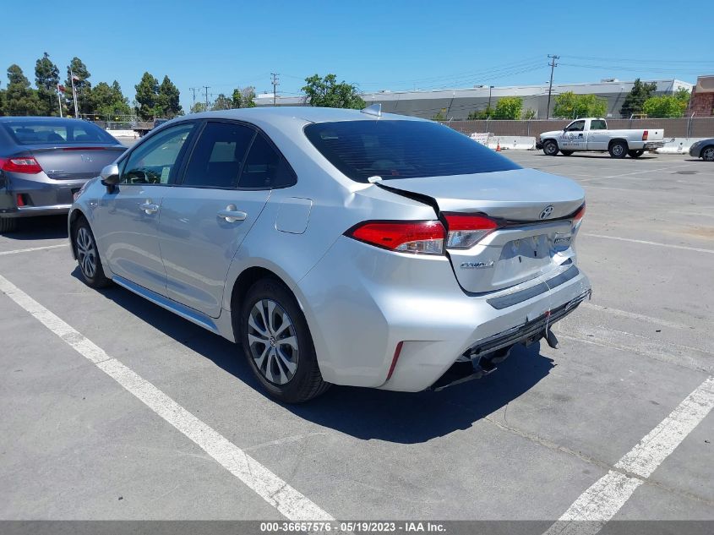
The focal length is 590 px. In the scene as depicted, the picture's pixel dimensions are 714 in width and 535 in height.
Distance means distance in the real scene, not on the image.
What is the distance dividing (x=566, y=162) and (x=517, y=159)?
3.68 m

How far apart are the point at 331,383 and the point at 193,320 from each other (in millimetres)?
1329

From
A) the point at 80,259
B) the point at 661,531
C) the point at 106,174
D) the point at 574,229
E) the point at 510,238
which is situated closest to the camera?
the point at 661,531

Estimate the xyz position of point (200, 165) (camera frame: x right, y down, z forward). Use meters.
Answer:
(-1.09, -0.71, 4.11)

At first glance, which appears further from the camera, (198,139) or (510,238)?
(198,139)

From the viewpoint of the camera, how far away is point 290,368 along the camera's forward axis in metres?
3.41

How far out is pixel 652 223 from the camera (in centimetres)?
983

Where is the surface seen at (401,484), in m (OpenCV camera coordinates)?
(0.21, 1.04, 2.81)

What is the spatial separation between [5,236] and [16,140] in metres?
1.46

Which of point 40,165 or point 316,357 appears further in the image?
point 40,165

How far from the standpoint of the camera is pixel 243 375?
3.98m

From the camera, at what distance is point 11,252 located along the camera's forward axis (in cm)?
751

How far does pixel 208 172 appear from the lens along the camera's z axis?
4.02 metres

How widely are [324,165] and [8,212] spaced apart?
247 inches

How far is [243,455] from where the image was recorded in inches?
120

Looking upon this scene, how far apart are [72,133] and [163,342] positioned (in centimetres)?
555

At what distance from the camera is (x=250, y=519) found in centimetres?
257

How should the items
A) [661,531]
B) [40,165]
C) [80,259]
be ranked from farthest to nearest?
[40,165] > [80,259] > [661,531]

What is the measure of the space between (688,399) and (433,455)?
5.83ft

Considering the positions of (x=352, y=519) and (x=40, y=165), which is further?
(x=40, y=165)

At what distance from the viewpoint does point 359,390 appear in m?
3.82

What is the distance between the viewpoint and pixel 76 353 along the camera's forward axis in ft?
14.2

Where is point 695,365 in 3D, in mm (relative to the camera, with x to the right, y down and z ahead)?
(2390, 691, 4164)
